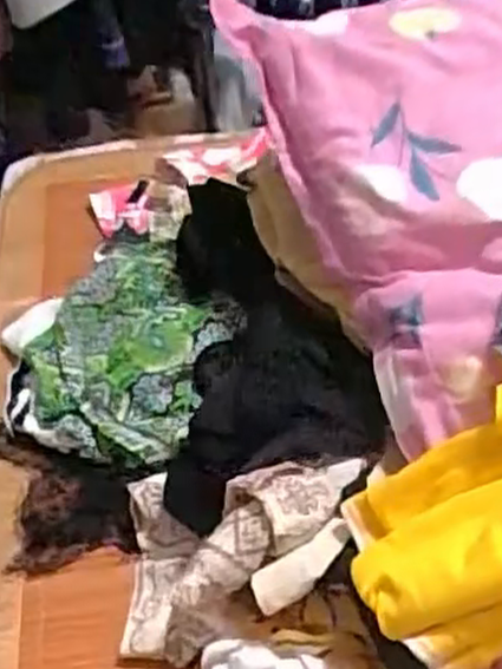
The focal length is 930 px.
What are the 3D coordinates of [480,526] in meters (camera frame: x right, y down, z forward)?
(0.123, 0.103, 0.488)

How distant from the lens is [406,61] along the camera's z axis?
64.1 cm

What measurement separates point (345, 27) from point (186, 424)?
0.319 metres

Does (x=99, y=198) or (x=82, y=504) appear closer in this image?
(x=82, y=504)

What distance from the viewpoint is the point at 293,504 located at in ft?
1.905

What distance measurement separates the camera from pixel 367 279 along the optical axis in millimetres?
607

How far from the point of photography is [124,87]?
189.1 centimetres

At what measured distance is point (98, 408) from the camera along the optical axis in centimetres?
73.7

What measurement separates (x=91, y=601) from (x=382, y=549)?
250 mm

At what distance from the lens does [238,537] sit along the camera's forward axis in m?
0.592

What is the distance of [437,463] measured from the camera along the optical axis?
1.739 ft

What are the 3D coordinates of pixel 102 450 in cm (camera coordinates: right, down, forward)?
(-11.7, 9.2, 73.7)

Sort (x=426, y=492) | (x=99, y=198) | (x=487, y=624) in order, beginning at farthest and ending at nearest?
(x=99, y=198) → (x=426, y=492) → (x=487, y=624)

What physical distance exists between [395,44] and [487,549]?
355 millimetres

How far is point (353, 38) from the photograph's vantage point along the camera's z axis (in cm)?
69.0

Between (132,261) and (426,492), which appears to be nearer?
(426,492)

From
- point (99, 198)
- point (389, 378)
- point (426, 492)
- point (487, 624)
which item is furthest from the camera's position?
point (99, 198)

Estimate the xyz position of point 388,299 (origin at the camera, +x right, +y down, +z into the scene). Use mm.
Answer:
(89, -23, 605)

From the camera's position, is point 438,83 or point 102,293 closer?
point 438,83

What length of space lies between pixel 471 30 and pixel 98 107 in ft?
4.702

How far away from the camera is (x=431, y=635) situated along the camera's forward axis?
470 millimetres

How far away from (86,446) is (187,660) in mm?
201

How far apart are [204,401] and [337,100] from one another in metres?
0.244
